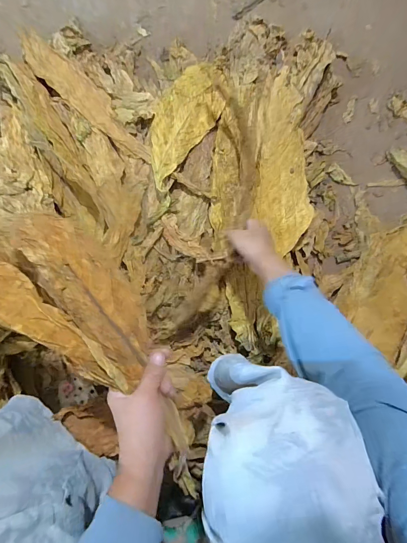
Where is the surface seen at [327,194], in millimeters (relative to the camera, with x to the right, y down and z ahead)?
(284, -177, 683)

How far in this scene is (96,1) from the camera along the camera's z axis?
2.156 feet

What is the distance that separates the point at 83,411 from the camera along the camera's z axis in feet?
1.551

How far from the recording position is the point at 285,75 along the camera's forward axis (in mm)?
647

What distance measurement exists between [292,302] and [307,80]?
535mm

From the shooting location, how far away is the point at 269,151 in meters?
0.622

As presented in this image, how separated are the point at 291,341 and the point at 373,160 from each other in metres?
0.597

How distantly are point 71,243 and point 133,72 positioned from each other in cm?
46.9

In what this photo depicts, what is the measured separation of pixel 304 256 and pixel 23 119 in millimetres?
605

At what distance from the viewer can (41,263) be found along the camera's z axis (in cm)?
35.4

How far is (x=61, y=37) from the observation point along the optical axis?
587 mm

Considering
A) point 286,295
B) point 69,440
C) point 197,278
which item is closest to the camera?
point 286,295

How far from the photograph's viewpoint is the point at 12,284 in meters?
0.324

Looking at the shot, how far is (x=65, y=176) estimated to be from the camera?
1.806 ft

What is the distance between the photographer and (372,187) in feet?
2.307

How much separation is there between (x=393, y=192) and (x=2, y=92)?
0.876 metres

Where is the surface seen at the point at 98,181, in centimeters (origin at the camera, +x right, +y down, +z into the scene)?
(-19.9, -17.1, 56.5)

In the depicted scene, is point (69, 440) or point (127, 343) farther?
point (69, 440)

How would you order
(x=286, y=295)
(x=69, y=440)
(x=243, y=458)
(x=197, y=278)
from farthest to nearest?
(x=197, y=278), (x=69, y=440), (x=286, y=295), (x=243, y=458)

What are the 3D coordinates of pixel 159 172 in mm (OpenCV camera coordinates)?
(-79, -177, 536)

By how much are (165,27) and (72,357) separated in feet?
2.409

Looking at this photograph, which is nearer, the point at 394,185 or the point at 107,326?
the point at 107,326

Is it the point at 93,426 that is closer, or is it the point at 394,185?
the point at 93,426
